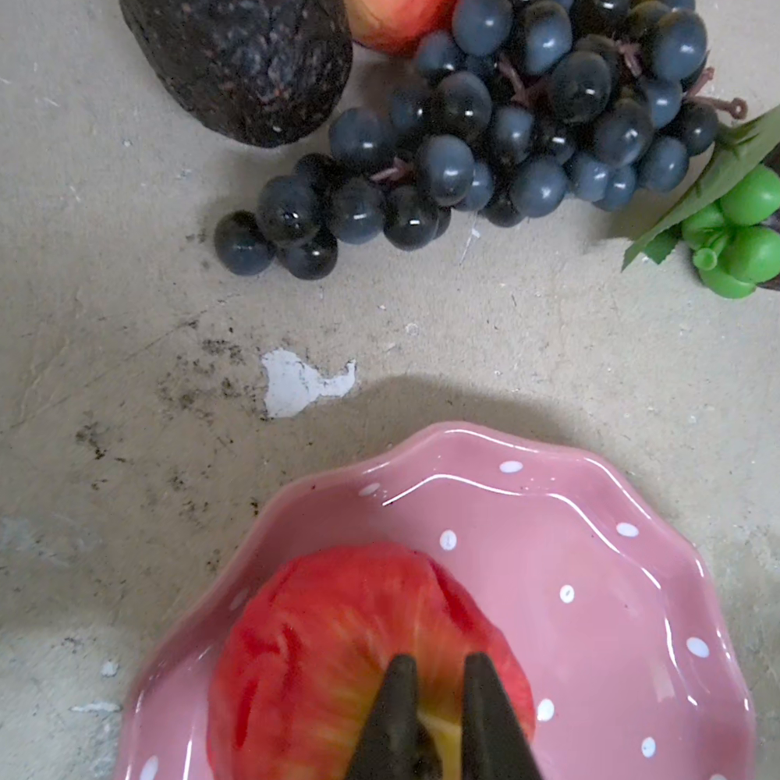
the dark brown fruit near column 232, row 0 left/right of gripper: left
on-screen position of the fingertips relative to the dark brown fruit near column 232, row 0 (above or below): below
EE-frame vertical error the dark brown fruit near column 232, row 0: up by 11 centimeters
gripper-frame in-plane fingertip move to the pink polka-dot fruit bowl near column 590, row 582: right by 5 centimeters / down by 5 centimeters
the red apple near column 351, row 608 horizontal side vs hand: left
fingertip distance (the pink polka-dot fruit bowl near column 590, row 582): 10 centimeters
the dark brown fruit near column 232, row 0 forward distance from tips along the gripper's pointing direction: 9 centimeters
